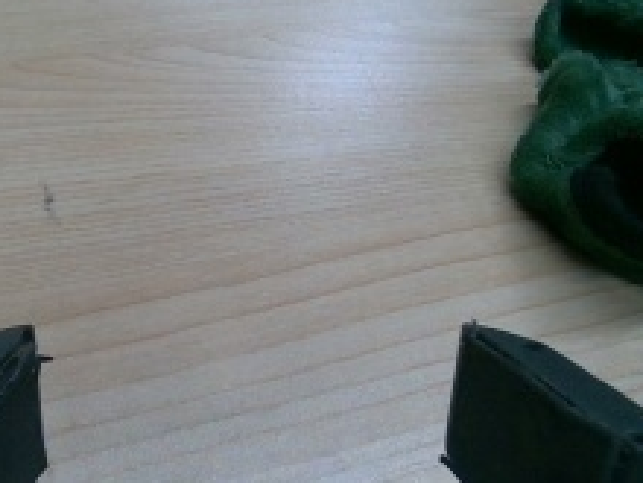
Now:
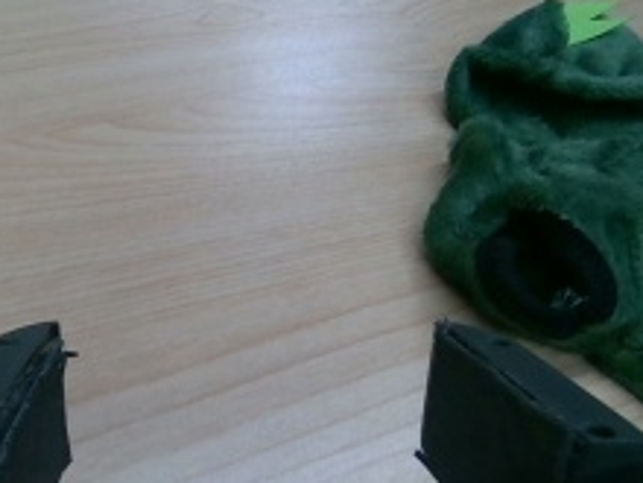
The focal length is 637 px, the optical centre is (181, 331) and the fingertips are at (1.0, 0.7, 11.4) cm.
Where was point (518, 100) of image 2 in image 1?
[611, 47]
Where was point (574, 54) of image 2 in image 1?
out of view
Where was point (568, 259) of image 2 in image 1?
out of view
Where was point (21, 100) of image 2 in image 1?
[102, 19]
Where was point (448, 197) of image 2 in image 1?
[540, 129]
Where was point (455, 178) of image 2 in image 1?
[547, 111]
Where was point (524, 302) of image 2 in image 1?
[626, 223]
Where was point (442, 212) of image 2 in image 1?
[533, 142]
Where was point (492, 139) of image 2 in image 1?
[588, 74]
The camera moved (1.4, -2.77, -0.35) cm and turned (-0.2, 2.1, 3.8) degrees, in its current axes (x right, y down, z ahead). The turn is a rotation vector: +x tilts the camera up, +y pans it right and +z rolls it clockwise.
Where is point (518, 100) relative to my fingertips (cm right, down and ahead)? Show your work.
In image 1: (611, 47)
Lens distortion: small
Without the rotation = (611, 47) rotated by (0.2, -2.1, -3.8) degrees = (559, 24)
Shift in y = 24 − 100 = -76 px
Pixels from centre = 24 − 331 = -307 px
Depth = (focal length × move down − pixels from centre × move ahead) / shift = (637 × (-2.77) − (-307) × (-0.35)) / (-76) = (-1764.49 − 107.45) / (-76) = -1871.94 / (-76) = 24.6 cm
Right of the camera ≈ 13.2 cm
Down from the camera ≈ -9.0 cm
From the fingertips = (right, down, depth) − fingertips = (13.2, -9.0, 24.6) − (1.0, 0.7, 11.4) = (12.2, -9.7, 13.2) cm
Between the fingers? no
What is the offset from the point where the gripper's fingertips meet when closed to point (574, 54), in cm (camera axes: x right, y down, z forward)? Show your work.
In image 1: out of view, so can't triangulate
Estimated depth ≈ 24.0 cm
Right of the camera ≈ 15.0 cm
Down from the camera ≈ -10.6 cm
From the fingertips = (right, down, depth) − fingertips = (15.0, -10.6, 24.0) − (1.0, 0.7, 11.4) = (14.0, -11.3, 12.6) cm
Between the fingers? no
